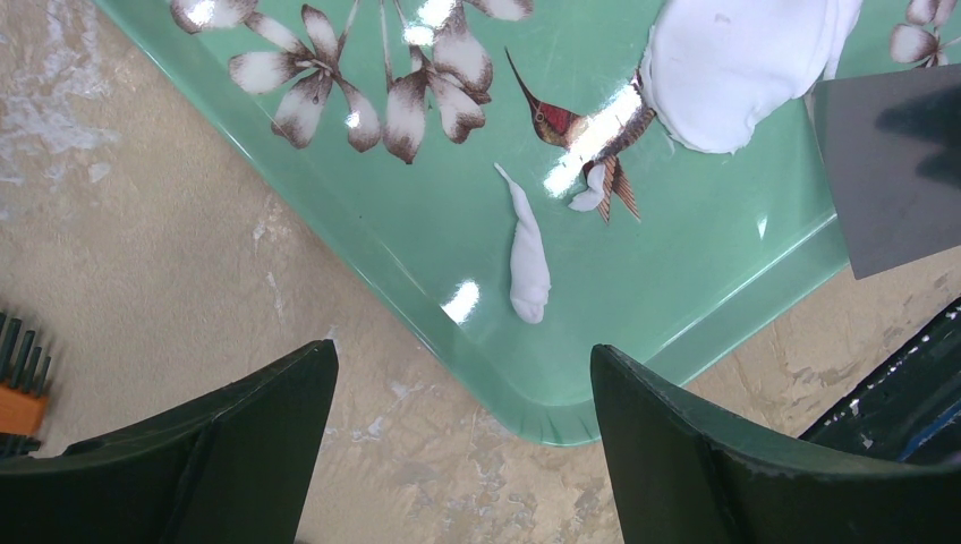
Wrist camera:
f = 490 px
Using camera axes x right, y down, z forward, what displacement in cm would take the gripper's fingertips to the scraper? (16.6, -8.7, 4.3)
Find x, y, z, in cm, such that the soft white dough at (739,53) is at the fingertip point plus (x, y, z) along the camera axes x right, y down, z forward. (10.2, -10.7, 3.2)
